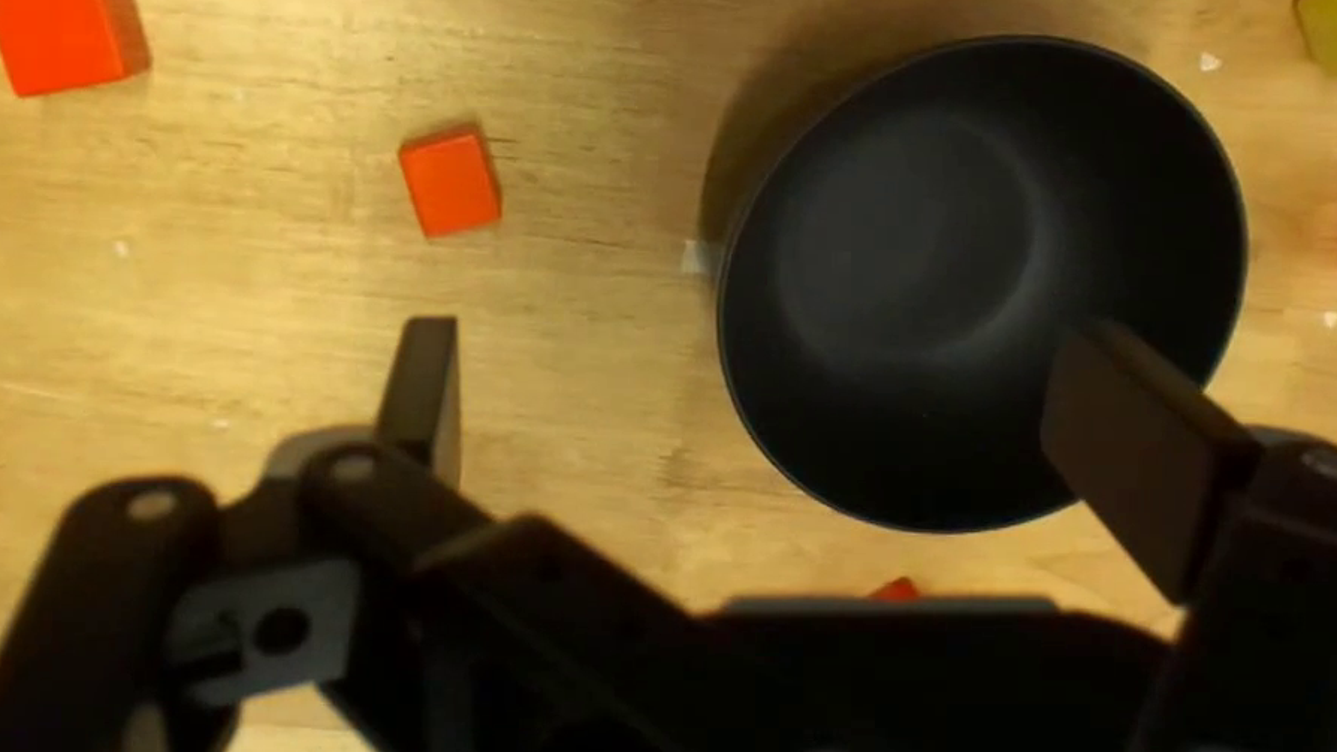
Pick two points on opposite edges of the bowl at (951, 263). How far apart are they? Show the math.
Real span ≈ 17.2 cm
Opposite edges: (775, 465), (1183, 96)
Span in pixels = √((1183 − 775)² + (465 − 96)²) = 550 px
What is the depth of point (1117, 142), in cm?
37.8
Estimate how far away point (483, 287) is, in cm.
41.2
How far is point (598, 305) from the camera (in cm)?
41.5
